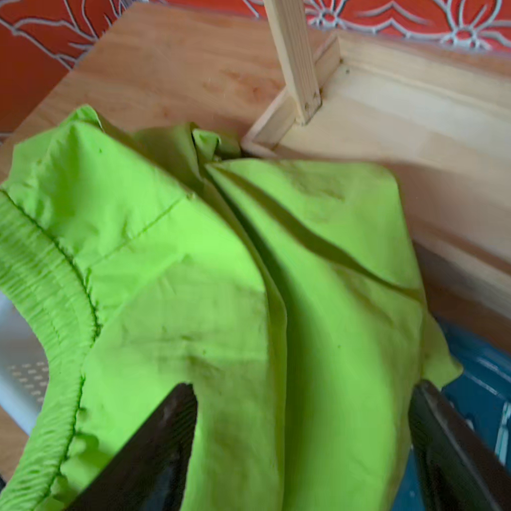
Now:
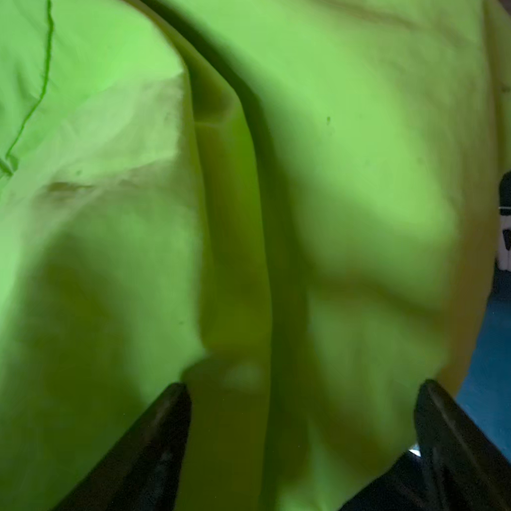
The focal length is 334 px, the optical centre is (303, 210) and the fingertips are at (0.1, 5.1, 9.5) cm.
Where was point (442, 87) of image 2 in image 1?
[400, 362]
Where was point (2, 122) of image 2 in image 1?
[91, 241]
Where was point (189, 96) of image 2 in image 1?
[268, 310]
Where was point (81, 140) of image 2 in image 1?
[181, 304]
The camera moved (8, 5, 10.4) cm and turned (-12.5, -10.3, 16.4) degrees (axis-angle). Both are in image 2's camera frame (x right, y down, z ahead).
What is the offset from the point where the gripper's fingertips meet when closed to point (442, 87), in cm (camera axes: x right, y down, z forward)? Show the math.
In image 1: (400, 362)
Lens distortion: small, but non-square pixels can throw off triangulation
Depth by eye ≈ 11.5 cm
Right of the camera ≈ 4.8 cm
Down from the camera ≈ -4.0 cm
From the fingertips = (right, down, depth) - fingertips = (4.8, -4.0, 11.5) - (0.1, 5.1, 9.5) = (4.7, -9.1, 2.0) cm
Between the fingers? no
